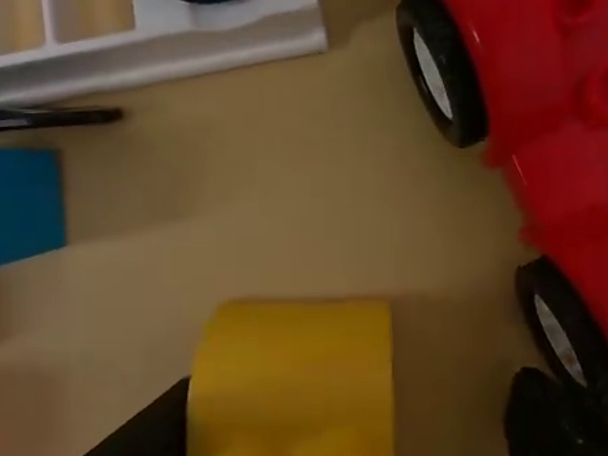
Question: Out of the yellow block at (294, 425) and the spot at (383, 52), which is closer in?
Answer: It looks like the yellow block at (294, 425) is nearer.

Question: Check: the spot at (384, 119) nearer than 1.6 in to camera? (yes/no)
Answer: no

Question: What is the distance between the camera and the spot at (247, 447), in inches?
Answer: Maybe 3.1 in.

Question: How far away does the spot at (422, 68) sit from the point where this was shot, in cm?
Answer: Approximately 9.0 cm.

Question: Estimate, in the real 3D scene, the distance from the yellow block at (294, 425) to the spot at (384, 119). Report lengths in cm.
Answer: 5.7 cm or so.

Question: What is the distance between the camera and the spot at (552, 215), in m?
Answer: Looks like 0.072 m.

